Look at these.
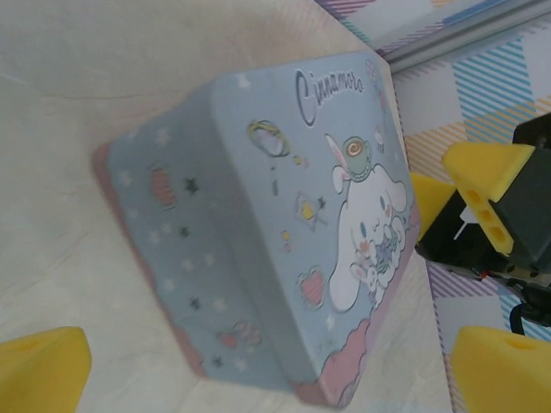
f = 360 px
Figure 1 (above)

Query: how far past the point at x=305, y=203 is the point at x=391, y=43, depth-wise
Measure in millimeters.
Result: By about 408 mm.
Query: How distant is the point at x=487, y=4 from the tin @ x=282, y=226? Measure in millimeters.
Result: About 539 mm apart.
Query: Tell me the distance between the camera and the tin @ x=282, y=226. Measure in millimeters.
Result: It's roughly 120 mm from the lens.
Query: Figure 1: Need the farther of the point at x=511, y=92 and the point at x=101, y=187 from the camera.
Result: the point at x=511, y=92
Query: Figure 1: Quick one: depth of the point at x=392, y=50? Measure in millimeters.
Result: Roughly 564 mm.
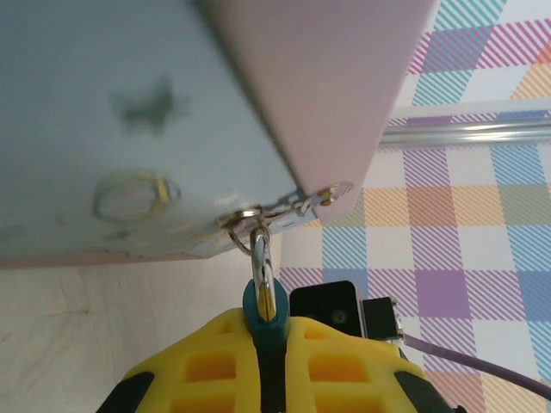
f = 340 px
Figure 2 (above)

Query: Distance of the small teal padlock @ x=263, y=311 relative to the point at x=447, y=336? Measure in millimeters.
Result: Straight line: 638 mm.
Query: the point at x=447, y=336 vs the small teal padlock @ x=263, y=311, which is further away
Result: Probably the point at x=447, y=336.
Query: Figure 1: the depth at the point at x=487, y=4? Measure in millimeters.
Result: Somewhere near 488 mm.
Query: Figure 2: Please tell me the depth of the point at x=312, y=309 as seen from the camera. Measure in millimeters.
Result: 204 mm.
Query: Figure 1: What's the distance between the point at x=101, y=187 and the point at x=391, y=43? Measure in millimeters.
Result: It comes to 518 mm.
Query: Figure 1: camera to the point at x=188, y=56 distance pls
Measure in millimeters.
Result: Around 207 mm.
